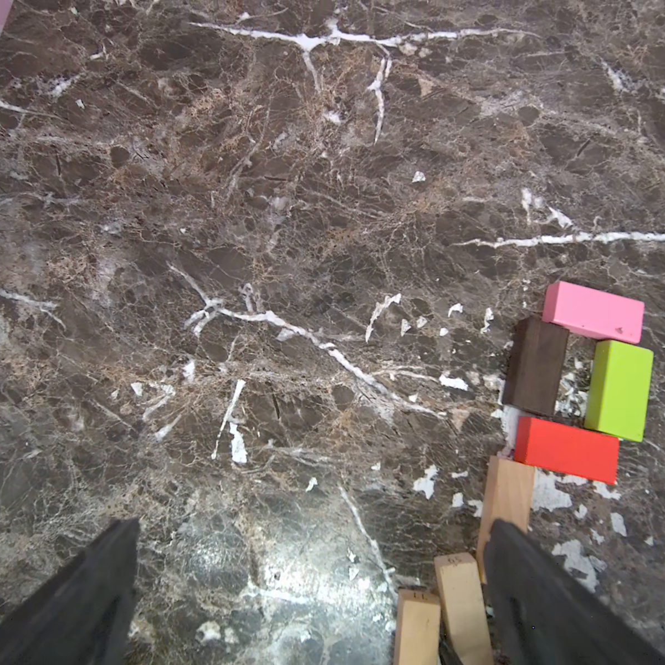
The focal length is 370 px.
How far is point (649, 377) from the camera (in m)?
0.257
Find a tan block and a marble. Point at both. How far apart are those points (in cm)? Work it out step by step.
Tan block: pixel (418, 605), depth ≈ 23.7 cm
Marble: pixel (185, 342), depth ≈ 27.8 cm
Difference across the image ≈ 22.5 cm
Depth difference = 27.8 - 23.7 = 4.1 cm
Straight-line distance = √(difference across the image² + depth difference²) = √(22.5² + 4.1²) = 22.9 cm
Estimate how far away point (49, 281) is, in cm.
28.5
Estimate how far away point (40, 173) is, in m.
0.297
